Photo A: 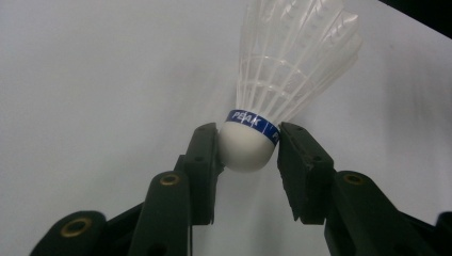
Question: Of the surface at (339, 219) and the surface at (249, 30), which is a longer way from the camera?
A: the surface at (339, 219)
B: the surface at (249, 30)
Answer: B

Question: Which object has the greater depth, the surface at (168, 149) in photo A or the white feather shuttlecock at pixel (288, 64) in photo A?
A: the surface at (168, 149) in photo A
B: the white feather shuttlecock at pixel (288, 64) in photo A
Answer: A

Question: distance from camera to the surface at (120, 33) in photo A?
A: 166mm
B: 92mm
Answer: A

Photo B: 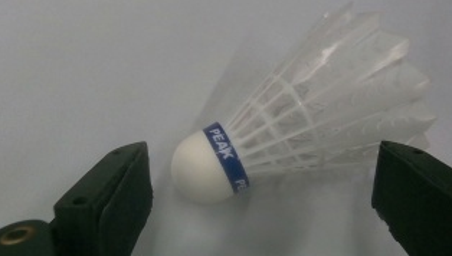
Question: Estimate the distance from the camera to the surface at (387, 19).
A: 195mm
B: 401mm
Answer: A

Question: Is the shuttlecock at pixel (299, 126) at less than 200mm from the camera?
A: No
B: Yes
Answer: B

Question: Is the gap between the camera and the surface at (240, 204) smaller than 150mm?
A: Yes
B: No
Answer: A

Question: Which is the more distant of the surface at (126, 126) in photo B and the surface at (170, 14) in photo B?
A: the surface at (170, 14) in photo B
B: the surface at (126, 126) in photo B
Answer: A

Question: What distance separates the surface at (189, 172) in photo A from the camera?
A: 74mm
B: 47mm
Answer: A

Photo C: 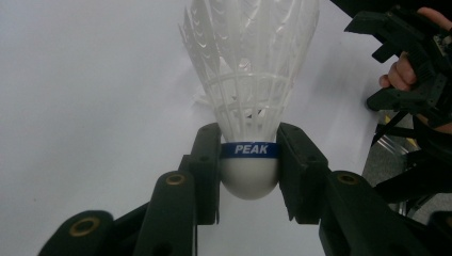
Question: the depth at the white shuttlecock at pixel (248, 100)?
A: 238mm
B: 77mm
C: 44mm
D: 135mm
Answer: B

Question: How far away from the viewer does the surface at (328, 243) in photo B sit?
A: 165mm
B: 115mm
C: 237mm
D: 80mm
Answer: B

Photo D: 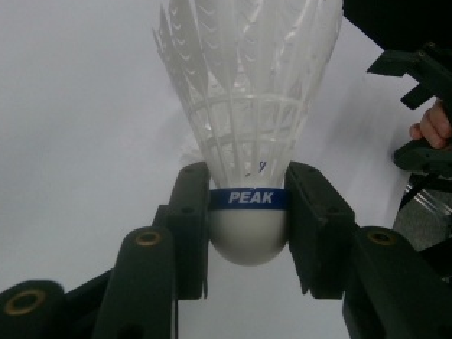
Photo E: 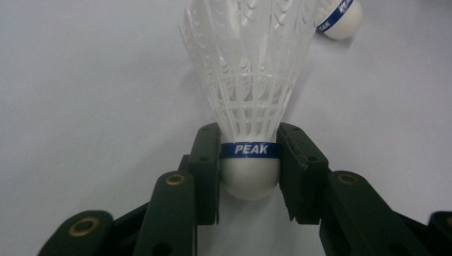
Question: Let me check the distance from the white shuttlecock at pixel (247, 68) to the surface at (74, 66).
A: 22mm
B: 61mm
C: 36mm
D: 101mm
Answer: D

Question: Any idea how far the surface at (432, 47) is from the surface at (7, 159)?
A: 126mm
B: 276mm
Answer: B

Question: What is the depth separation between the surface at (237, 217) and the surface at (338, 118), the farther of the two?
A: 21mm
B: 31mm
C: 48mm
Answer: B

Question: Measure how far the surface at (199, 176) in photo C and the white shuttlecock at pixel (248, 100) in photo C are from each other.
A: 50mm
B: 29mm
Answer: B

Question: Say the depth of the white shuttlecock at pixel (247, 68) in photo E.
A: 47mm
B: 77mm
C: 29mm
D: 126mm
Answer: B

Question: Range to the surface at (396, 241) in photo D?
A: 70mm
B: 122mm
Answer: A

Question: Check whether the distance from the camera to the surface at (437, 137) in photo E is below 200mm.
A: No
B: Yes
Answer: B

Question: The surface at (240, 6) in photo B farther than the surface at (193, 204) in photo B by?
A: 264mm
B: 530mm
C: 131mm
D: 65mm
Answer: D

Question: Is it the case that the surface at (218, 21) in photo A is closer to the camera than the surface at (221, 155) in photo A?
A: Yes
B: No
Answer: B

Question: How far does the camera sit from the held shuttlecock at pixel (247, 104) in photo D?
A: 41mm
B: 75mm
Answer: B

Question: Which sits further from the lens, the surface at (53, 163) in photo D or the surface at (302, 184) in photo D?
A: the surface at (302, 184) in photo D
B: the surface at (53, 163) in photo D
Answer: B

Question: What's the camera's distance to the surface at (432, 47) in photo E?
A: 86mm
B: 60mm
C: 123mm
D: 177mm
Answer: D

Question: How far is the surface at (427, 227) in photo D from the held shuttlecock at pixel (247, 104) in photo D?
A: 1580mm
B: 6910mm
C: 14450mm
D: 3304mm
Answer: A

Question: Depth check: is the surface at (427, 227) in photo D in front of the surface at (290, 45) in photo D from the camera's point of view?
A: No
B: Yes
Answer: A

